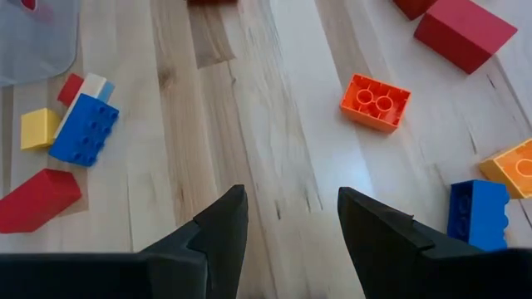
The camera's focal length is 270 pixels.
1. real length of the blue block at (80, 141)? Use cm. Answer in a sentence.
I'd put the blue block at (80, 141) at 6.3 cm.
2. How wide should I open the fingers to get around the orange block at (374, 103)? Use cm. Tell me briefly.
4.8 cm wide.
3. What distance separates the red block at (48, 192) from the camera? Use cm. Answer in a sentence.
It's about 24.0 cm away.
